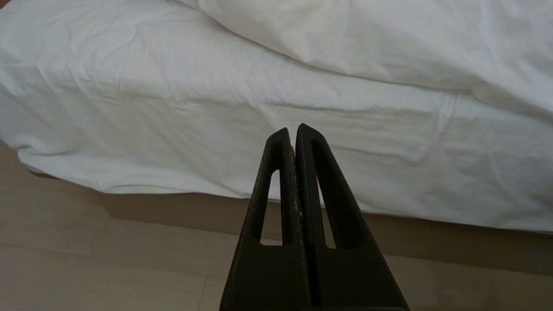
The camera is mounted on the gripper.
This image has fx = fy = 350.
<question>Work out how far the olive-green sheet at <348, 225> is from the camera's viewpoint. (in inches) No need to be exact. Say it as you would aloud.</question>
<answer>Not found.</answer>
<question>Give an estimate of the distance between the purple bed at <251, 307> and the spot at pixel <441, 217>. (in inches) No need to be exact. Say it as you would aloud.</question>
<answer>Can't see any purple bed.</answer>
